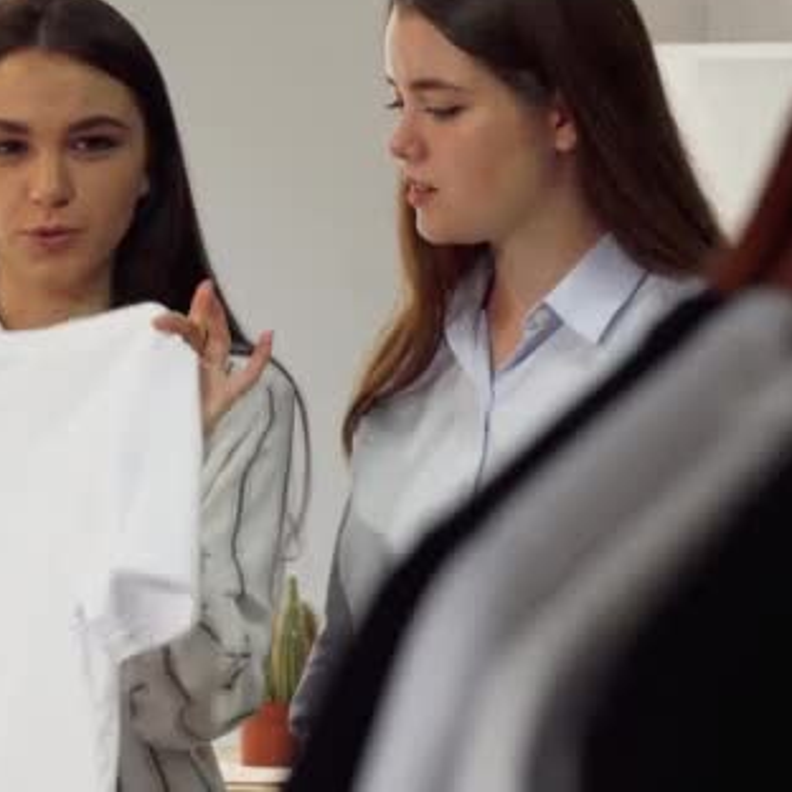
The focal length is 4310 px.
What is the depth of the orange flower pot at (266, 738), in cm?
403.8
